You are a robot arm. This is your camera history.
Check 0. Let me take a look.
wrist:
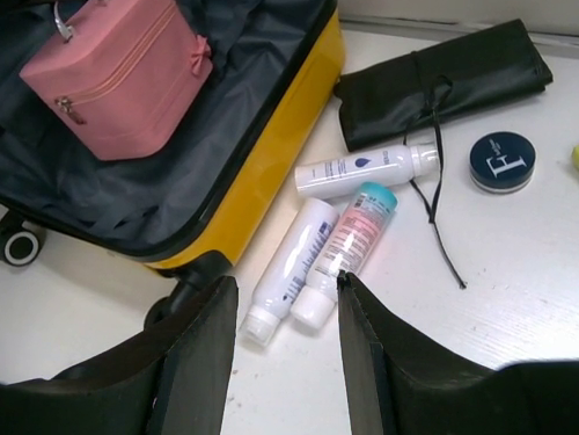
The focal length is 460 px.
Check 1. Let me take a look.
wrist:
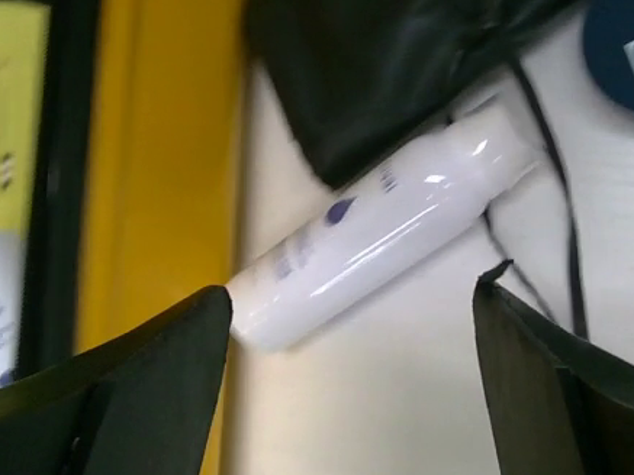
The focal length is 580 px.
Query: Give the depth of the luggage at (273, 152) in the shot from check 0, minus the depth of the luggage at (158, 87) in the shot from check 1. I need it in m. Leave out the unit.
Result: 0.257
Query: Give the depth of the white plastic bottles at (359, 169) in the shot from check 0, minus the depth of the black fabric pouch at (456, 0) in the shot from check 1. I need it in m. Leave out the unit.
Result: 0.268
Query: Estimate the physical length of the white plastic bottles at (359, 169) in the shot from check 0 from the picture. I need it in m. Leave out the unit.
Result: 0.157
